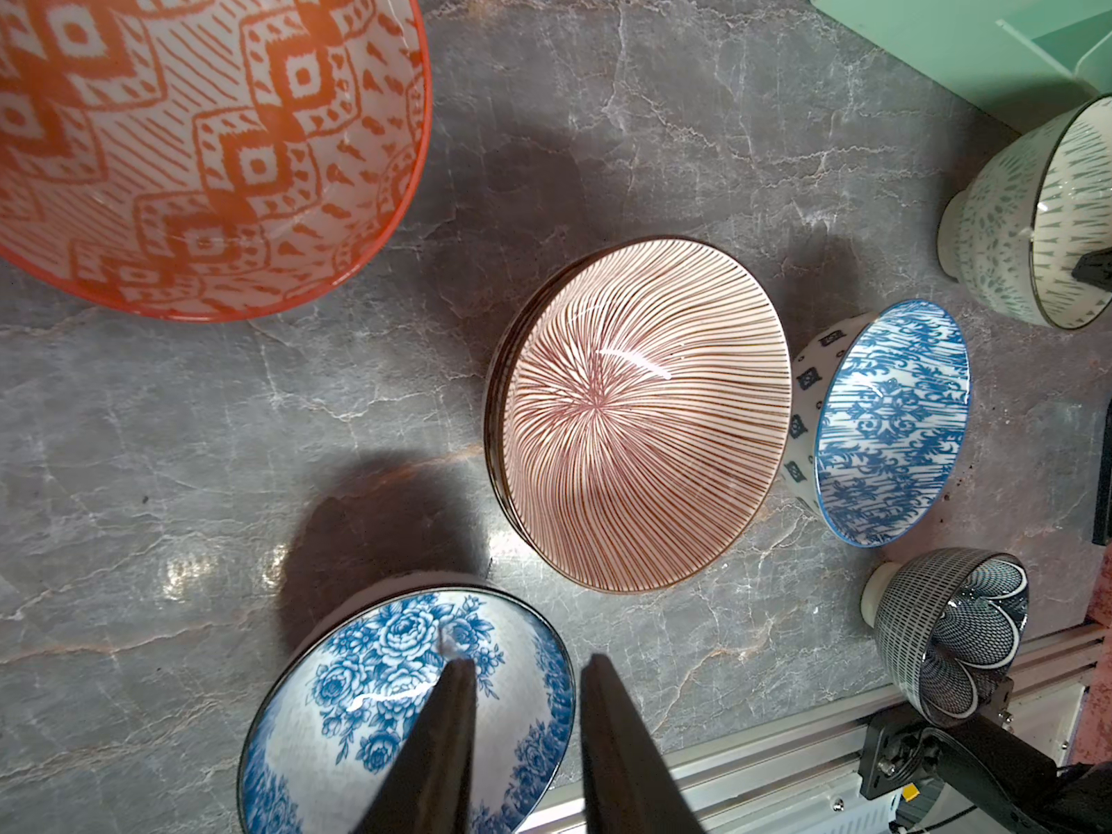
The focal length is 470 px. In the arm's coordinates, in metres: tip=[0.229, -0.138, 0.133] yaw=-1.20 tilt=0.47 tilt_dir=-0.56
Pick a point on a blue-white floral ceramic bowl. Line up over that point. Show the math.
Blue-white floral ceramic bowl: pixel (335, 719)
Where the gripper would land: (421, 484)
Gap right in the picture ~ -0.042 m
Gap up in the picture ~ -0.086 m
Picture right, in the arm's axes = (cos(yaw), sin(yaw)) = (cos(-1.20), sin(-1.20)) = (0.362, -0.932)
Picture up, in the arm's axes = (-sin(yaw), cos(yaw)) = (0.932, 0.362)
Move = gap right * picture right + gap up * picture up = -0.042 * (0.362, -0.932) + (-0.086) * (0.932, 0.362) = (-0.095, 0.008) m
Goal = tip + move = (0.229, -0.138) + (-0.095, 0.008) = (0.134, -0.130) m
Length of the move = sqrt((-0.095)**2 + 0.008**2) = 0.095 m
Lined up before the move (within 0.02 m)? 0.095 >= 0.02, so no
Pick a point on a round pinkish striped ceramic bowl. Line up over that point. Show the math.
Round pinkish striped ceramic bowl: pixel (641, 374)
Where the gripper would land: (421, 484)
Gap right in the picture ~ 0.091 m
Gap up in the picture ~ 0.045 m
Picture right, in the arm's axes = (cos(yaw), sin(yaw)) = (cos(-1.20), sin(-1.20)) = (0.362, -0.932)
Picture up, in the arm's axes = (-sin(yaw), cos(yaw)) = (0.932, 0.362)
Move = gap right * picture right + gap up * picture up = 0.091 * (0.362, -0.932) + 0.045 * (0.932, 0.362) = (0.075, -0.069) m
Goal = tip + move = (0.229, -0.138) + (0.075, -0.069) = (0.304, -0.207) m
Length of the move = sqrt(0.075**2 + (-0.069)**2) = 0.102 m
Lined up before the move (within 0.02 m)? 0.102 >= 0.02, so no
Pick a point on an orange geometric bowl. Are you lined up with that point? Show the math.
Orange geometric bowl: pixel (178, 151)
Where the gripper would land: (421, 484)
Gap right in the picture ~ -0.073 m
Gap up in the picture ~ 0.116 m
Picture right, in the arm's axes = (cos(yaw), sin(yaw)) = (cos(-1.20), sin(-1.20)) = (0.362, -0.932)
Picture up, in the arm's axes = (-sin(yaw), cos(yaw)) = (0.932, 0.362)
Move = gap right * picture right + gap up * picture up = -0.073 * (0.362, -0.932) + 0.116 * (0.932, 0.362) = (0.082, 0.110) m
Goal = tip + move = (0.229, -0.138) + (0.082, 0.110) = (0.311, -0.028) m
Length of the move = sqrt(0.082**2 + 0.110**2) = 0.137 m
Lined up (within 0.02 m)? 0.137 >= 0.02, so no
